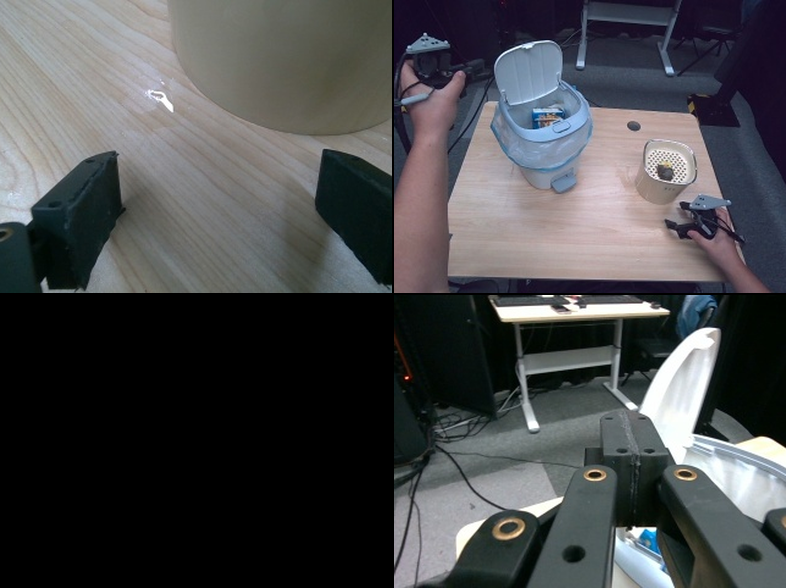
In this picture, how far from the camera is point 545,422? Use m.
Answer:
Approximately 1.94 meters
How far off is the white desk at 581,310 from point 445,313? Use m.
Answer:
Approximately 0.73 meters
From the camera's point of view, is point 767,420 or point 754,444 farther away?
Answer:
Point 767,420
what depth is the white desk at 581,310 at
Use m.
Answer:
Approximately 1.53 meters
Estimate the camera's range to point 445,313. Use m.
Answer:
Approximately 1.44 meters
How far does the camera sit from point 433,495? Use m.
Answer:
Approximately 1.38 meters
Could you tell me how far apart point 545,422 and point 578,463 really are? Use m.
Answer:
Approximately 0.50 meters
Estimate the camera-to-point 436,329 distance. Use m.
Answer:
Approximately 1.53 meters
